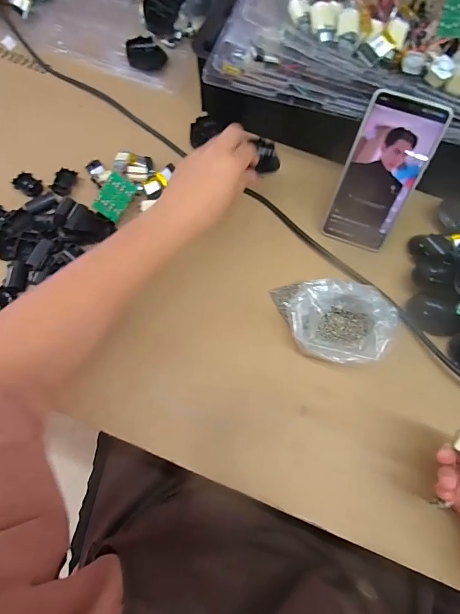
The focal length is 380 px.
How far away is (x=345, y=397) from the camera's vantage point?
0.437 m

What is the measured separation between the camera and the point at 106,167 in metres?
0.510

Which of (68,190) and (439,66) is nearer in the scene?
(439,66)

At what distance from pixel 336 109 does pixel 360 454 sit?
0.381 meters

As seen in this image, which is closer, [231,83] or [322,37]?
[322,37]

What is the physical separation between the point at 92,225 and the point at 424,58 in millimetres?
398

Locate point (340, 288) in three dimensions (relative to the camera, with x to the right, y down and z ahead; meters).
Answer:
(0.122, -0.021, 0.421)

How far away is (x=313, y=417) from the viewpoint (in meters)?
0.430

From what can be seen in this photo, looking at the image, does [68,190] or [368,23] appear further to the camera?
[68,190]

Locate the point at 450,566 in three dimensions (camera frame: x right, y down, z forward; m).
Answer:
(0.206, 0.243, 0.355)

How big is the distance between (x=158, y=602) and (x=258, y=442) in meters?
0.190

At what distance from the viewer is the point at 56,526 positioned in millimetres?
257

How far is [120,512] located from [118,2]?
771 millimetres

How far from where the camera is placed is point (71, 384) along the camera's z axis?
35.2cm

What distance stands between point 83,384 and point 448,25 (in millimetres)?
476

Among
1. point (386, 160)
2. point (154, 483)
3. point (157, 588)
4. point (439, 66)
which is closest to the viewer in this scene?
point (157, 588)

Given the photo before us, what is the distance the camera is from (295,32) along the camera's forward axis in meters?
0.396

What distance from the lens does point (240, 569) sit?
29.6 cm

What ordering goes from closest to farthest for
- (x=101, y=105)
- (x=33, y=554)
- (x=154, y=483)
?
(x=33, y=554) < (x=154, y=483) < (x=101, y=105)

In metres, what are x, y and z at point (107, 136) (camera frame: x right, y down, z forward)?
(-0.169, -0.235, 0.526)

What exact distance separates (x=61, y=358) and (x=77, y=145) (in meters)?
0.318

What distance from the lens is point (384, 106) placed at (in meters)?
0.384

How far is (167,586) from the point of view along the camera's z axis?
0.265 metres
